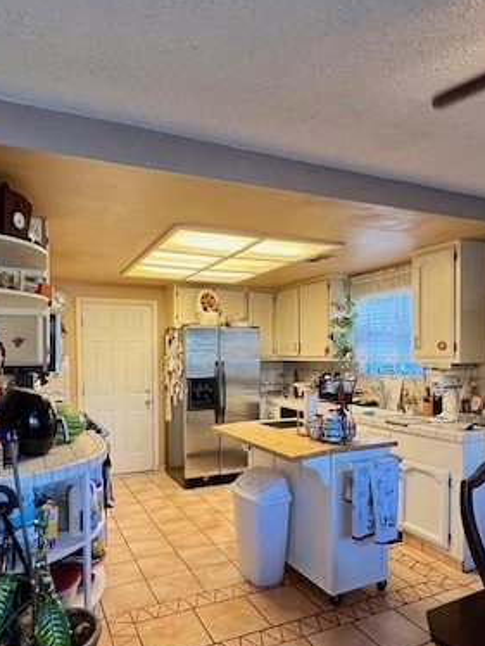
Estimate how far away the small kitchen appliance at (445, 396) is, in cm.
350.5
